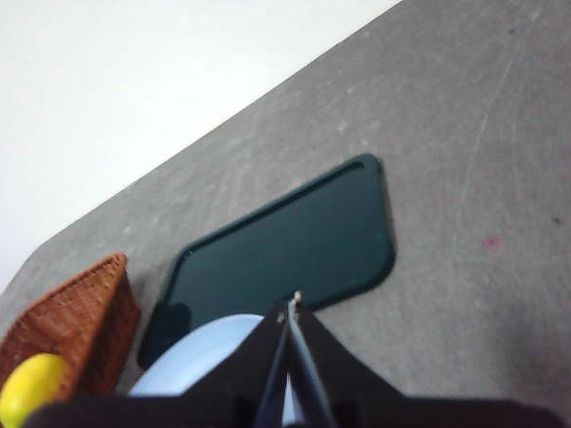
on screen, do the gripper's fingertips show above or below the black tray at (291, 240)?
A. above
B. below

B

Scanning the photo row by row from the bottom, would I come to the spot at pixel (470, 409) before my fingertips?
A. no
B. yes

B

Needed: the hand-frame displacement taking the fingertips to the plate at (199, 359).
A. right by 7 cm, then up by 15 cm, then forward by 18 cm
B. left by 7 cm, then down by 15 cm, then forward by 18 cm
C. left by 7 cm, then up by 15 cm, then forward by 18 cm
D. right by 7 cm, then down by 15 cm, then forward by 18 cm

B

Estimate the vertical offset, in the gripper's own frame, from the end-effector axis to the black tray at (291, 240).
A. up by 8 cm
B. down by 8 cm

B

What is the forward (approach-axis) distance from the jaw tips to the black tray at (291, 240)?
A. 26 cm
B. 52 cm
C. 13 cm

A

